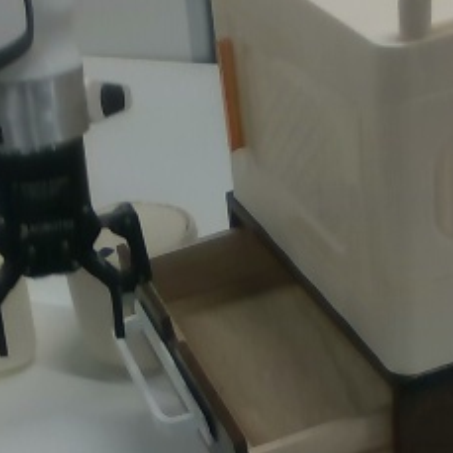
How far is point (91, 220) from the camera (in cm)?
90.4
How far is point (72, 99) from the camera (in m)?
0.849
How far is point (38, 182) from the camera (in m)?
0.859
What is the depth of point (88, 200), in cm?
89.4
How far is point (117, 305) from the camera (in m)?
0.932
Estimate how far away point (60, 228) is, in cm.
90.1
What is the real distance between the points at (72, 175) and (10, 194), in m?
0.047
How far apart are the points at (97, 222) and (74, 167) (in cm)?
5.5
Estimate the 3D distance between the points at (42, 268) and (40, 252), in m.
0.013
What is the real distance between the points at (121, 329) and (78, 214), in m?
0.100
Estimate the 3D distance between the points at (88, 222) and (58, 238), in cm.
2.5
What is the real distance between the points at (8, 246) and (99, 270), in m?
0.071
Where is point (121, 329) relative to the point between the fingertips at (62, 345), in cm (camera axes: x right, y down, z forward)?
4.7, -1.2, -0.7
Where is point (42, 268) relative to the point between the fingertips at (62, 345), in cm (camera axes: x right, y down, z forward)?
-1.1, -5.9, -3.8
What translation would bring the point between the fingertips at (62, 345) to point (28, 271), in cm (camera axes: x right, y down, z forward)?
-2.2, -5.6, -3.8
